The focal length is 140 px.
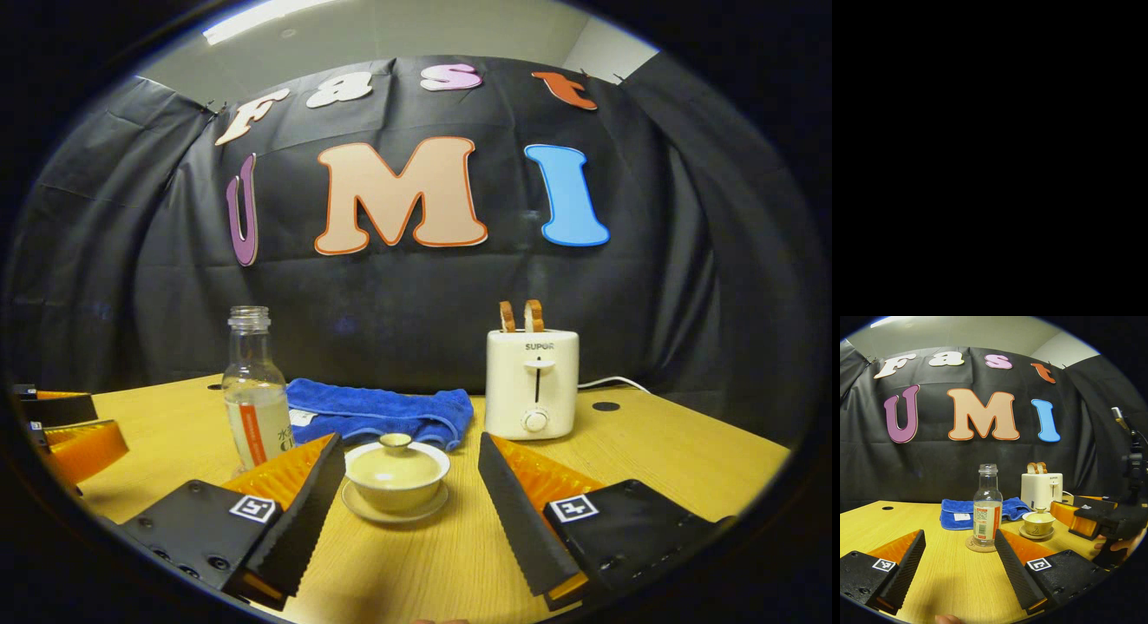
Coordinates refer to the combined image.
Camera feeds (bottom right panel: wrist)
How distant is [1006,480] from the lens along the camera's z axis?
2.296 ft

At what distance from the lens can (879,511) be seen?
1.348 ft

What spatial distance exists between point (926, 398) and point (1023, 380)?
0.617 metres

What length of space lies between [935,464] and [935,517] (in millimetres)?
293

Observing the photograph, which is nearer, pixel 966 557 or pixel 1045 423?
pixel 966 557

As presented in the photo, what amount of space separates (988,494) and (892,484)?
0.592 m

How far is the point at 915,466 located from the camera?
0.592 m

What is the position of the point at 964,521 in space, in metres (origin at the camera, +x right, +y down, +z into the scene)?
(-0.087, 0.188, 0.402)

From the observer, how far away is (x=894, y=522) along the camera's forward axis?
13.71 inches

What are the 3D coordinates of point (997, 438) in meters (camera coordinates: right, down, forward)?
(0.022, -0.174, 0.661)

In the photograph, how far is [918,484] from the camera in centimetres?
61.1

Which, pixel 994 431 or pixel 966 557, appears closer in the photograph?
pixel 966 557

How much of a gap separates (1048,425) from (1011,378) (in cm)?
40.0

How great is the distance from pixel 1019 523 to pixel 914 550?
38.5 centimetres

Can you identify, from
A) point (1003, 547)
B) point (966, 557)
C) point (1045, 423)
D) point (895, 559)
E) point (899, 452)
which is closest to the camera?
point (895, 559)

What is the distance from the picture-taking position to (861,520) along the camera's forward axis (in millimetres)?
286

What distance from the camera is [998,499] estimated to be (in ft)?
0.916

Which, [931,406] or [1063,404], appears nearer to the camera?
[931,406]

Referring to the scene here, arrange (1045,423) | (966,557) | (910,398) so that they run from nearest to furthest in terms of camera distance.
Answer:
1. (966,557)
2. (910,398)
3. (1045,423)

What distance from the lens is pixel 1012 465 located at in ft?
2.307

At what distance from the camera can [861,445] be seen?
469mm

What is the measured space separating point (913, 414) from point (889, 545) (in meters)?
0.580

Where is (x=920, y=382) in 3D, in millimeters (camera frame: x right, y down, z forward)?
(-369, -577, 548)
